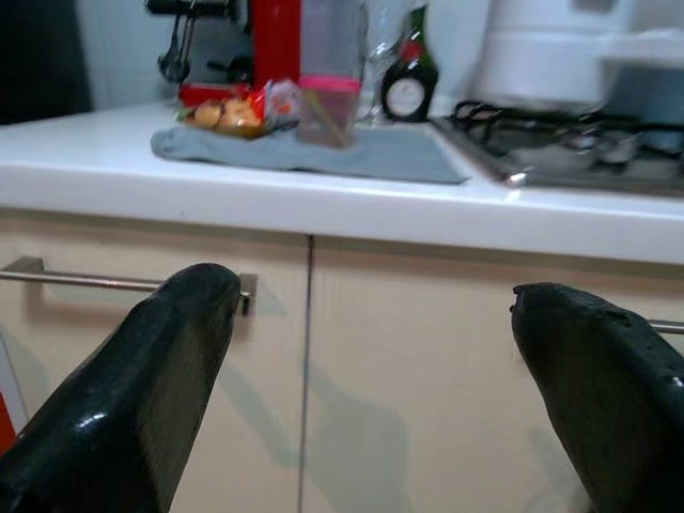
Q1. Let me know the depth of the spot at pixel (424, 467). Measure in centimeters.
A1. 43.9 centimeters.

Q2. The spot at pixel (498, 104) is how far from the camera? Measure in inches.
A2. 24.7 inches.

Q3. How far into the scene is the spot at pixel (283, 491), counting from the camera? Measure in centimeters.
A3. 46.9 centimeters.

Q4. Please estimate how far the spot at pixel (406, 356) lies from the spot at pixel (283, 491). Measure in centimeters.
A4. 22.4 centimeters.

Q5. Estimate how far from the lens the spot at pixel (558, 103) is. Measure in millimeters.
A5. 577 millimeters.

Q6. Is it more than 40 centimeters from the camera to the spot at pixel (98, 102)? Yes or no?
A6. Yes.

